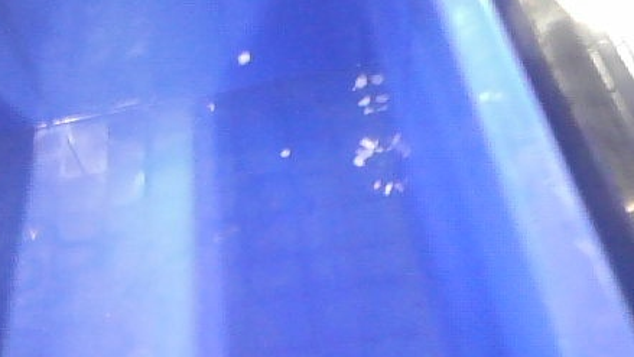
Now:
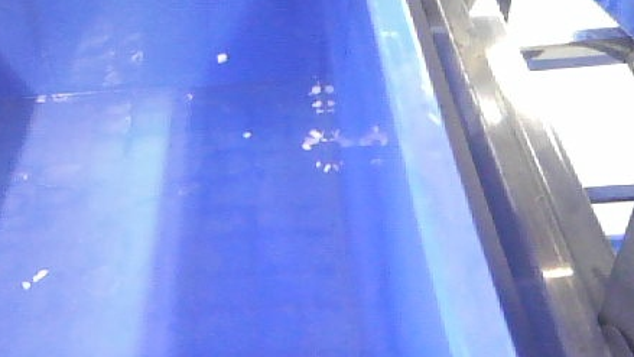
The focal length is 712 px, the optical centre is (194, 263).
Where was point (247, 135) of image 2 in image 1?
[285, 153]
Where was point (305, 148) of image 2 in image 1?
[358, 164]
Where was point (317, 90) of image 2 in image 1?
[362, 82]
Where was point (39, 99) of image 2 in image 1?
[39, 128]
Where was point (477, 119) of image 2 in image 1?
[567, 109]
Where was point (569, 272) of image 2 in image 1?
out of view
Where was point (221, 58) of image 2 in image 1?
[243, 59]
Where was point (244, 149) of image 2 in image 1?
[285, 173]
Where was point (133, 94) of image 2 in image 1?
[145, 110]
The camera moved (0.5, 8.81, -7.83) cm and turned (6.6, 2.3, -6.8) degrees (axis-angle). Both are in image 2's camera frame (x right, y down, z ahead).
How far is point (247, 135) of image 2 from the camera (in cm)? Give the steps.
Same point in image 1: (285, 153)
Lens distortion: small
Without the rotation = (285, 153) rotated by (-6.6, -2.3, 6.8) degrees = (263, 246)
Disparity in y = 246 - 135 = 111 px
Pixels from centre = 246 - 263 = -17 px
Depth = (focal length * move down - pixels from centre * move ahead) / disparity = (712 * 8.81 - (-17) * (-7.83)) / 111 = (6272.72 - 133.11) / 111 = 6139.61 / 111 = 55.3 cm
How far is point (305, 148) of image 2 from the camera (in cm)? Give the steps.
Same point in image 1: (358, 164)
Lens distortion: small
Without the rotation = (358, 164) rotated by (-6.6, -2.3, 6.8) degrees = (333, 265)
Disparity in y = 265 - 148 = 117 px
Pixels from centre = 265 - 263 = 2 px
Depth = (focal length * move down - pixels from centre * move ahead) / disparity = (712 * 8.81 - 2 * (-7.83)) / 117 = (6272.72 - (-15.66)) / 117 = 6288.38 / 117 = 53.7 cm
